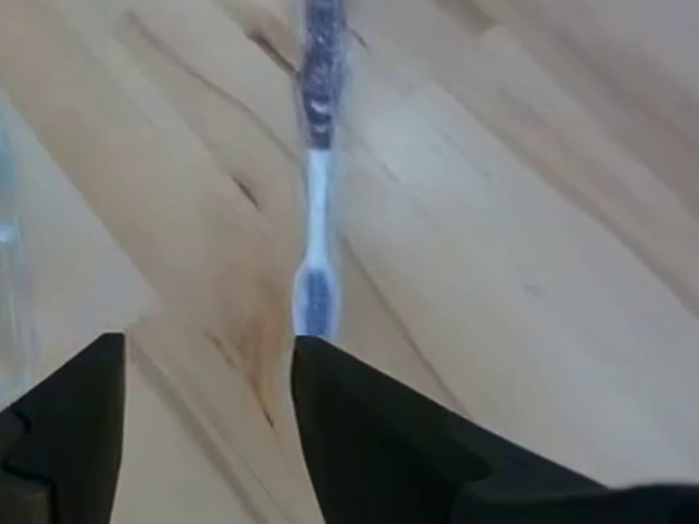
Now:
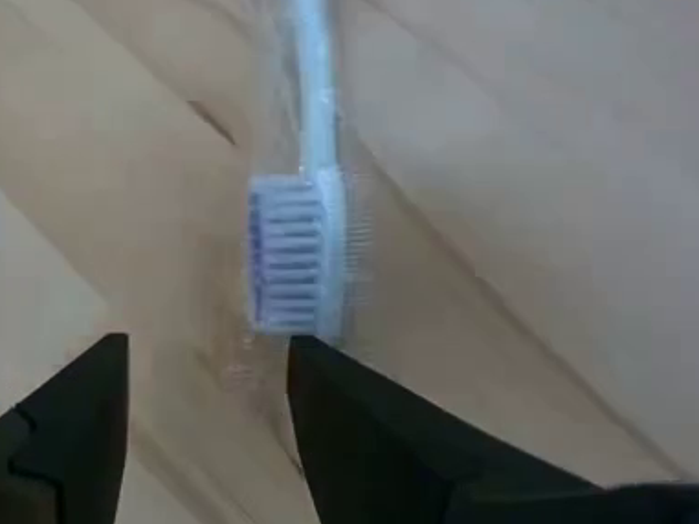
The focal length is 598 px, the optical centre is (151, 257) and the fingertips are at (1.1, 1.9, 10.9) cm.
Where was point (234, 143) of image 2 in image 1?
[258, 208]
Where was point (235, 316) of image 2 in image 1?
[244, 317]
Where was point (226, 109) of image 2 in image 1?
[258, 188]
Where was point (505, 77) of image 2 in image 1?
[433, 207]
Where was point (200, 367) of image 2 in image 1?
[215, 347]
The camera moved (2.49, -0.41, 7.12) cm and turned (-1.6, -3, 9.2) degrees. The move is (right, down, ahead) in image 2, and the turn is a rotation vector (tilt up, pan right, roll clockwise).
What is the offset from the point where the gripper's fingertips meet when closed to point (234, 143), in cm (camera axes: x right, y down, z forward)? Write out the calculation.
In image 1: (258, 208)
Lens distortion: small
Without the rotation = (258, 208) rotated by (1.6, 3, -9.2) degrees = (280, 171)
Parallax in x = 280 − 234 = 46 px
Pixels from centre = 280 − 151 = 129 px
Depth = (focal length × move right − pixels from centre × move ahead) / parallax = (598 × 2.49 − 129 × 7.12) / 46 = (1489.02 − 918.48) / 46 = 570.54 / 46 = 12.4 cm
Right of the camera = (x − centre x) × depth / focal length = (234 − 151) × 12.4 / 598 = 1.7 cm
Down from the camera = (y − centre y) × depth / focal length = (143 − 257) × 12.4 / 598 = -2.4 cm
Offset = (right, down, depth) − fingertips = (1.7, -2.4, 12.4) − (1.1, 1.9, 10.9) = (0.6, -4.3, 1.5) cm
Would the fingertips close on that exact spot? no
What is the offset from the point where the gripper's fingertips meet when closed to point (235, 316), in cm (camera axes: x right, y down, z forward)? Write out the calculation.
In image 1: (244, 317)
Lens distortion: small
Without the rotation = (244, 317) rotated by (1.6, 3, -9.2) degrees = (283, 282)
Parallax in x = 283 − 235 = 48 px
Pixels from centre = 283 − 151 = 132 px
Depth = (focal length × move right − pixels from centre × move ahead) / parallax = (598 × 2.49 − 132 × 7.12) / 48 = (1489.02 − 939.84) / 48 = 549.18 / 48 = 11.4 cm
Right of the camera = (x − centre x) × depth / focal length = (235 − 151) × 11.4 / 598 = 1.6 cm
Down from the camera = (y − centre y) × depth / focal length = (316 − 257) × 11.4 / 598 = 1.1 cm
Offset = (right, down, depth) − fingertips = (1.6, 1.1, 11.4) − (1.1, 1.9, 10.9) = (0.5, -0.8, 0.5) cm
Would the fingertips close on that exact spot? maybe
